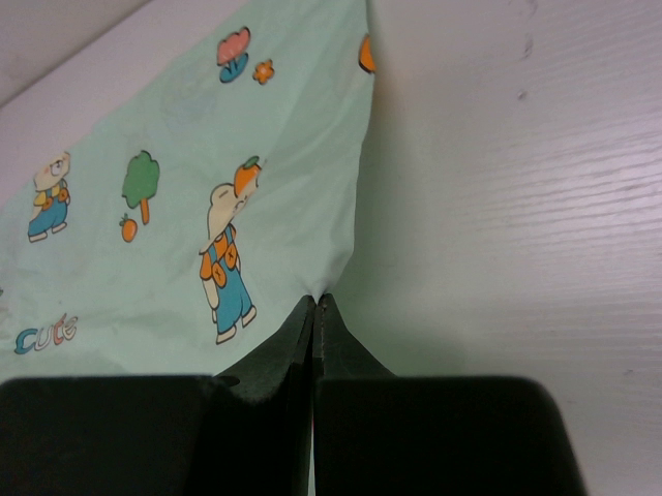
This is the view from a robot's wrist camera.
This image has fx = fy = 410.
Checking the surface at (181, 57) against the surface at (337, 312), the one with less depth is the surface at (337, 312).
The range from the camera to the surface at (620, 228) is 161 millimeters.
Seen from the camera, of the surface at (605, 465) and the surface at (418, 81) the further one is the surface at (418, 81).
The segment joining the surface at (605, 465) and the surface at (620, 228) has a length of 94 millimeters.
